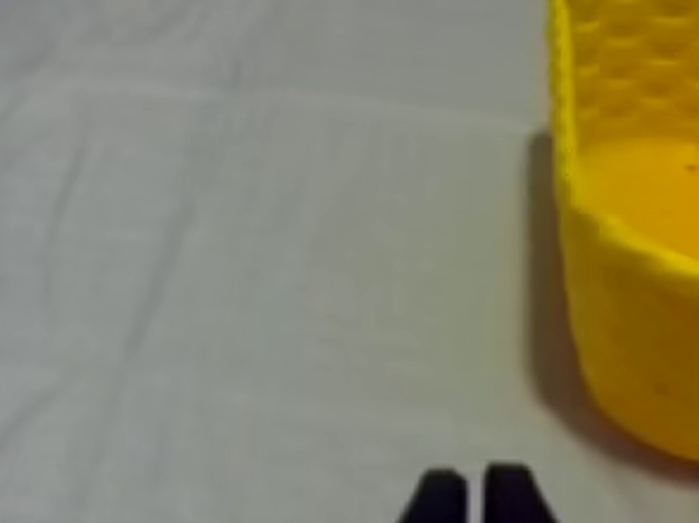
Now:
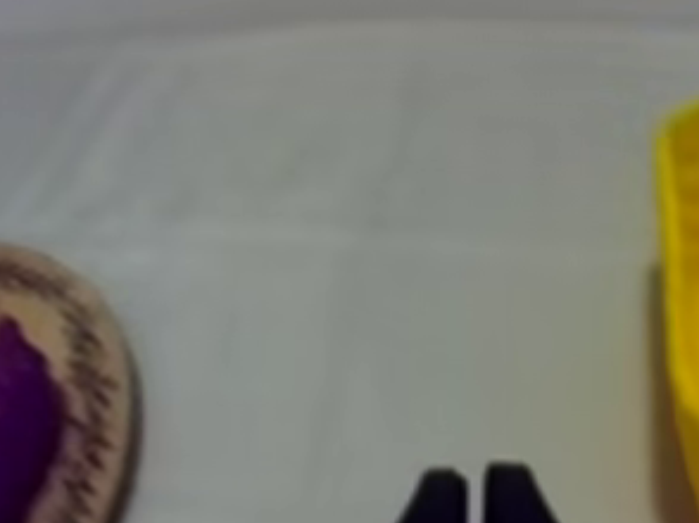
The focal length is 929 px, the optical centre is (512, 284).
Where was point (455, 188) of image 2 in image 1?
[325, 52]
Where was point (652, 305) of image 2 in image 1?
[531, 171]
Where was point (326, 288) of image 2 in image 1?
[179, 136]
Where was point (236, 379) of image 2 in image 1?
[72, 220]
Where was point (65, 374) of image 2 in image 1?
out of view
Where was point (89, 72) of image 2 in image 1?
out of view
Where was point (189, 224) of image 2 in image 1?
[41, 74]
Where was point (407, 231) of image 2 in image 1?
[271, 88]
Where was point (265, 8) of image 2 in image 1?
out of view
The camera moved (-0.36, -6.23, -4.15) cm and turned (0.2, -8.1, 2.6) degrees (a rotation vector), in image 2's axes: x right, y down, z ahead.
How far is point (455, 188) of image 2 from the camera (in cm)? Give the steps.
Match in image 1: (325, 52)
Lens distortion: too large to triangulate
Depth by eye ≈ 51.6 cm
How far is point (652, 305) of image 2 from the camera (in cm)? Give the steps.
Match in image 1: (531, 171)
Lens distortion: small
Without the rotation = (531, 171) rotated by (-0.2, 8.1, -2.6) degrees = (658, 169)
Disparity in y = 169 - 305 = -136 px
Pixels from centre = 169 - 284 = -115 px
Depth = (focal length × move down - pixels from centre × move ahead) / disparity = (929 × (-6.23) - (-115) × (-4.15)) / (-136) = (-5787.67 - 477.25) / (-136) = -6264.92 / (-136) = 46.1 cm
